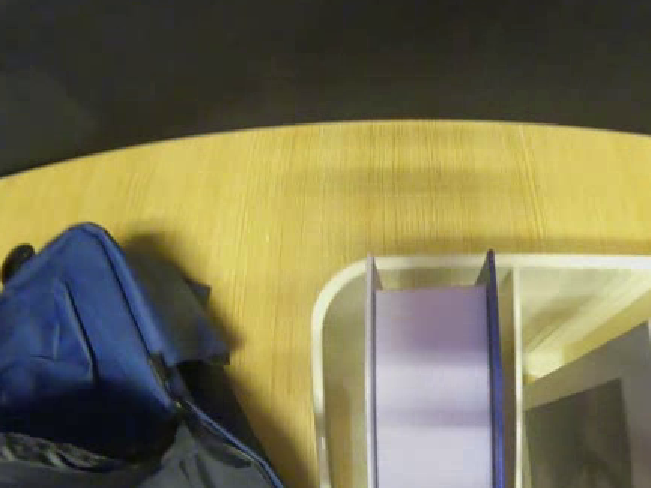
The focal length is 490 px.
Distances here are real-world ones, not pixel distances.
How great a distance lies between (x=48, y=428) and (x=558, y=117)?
503 mm

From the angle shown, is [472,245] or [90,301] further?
[472,245]

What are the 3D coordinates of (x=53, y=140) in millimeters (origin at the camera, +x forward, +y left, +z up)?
(437, 285, 136)

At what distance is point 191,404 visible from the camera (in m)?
0.249

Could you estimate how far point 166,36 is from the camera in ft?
1.073

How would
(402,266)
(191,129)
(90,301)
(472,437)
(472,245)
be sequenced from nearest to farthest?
1. (472,437)
2. (402,266)
3. (90,301)
4. (472,245)
5. (191,129)

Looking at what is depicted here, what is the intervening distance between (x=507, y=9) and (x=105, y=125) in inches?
14.73

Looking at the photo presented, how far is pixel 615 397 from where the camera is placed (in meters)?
0.134

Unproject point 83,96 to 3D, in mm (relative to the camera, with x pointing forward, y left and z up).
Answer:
(389, 226, 164)

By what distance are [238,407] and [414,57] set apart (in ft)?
1.069

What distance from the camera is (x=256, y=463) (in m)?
0.256

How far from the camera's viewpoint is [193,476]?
276 mm

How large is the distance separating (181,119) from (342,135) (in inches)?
6.31

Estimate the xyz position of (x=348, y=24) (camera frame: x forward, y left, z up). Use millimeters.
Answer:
(320, -8, 183)

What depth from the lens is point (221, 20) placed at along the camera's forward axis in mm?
313

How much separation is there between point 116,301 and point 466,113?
348 millimetres

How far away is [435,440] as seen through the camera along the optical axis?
117 millimetres

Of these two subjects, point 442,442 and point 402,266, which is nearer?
point 442,442

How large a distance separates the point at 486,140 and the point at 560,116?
7.8 centimetres

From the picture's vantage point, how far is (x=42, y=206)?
0.475 metres

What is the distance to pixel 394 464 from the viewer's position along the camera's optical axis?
0.379 ft

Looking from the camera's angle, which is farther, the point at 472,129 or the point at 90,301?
the point at 472,129

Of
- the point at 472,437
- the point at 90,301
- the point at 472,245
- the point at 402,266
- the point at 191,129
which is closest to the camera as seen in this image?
the point at 472,437
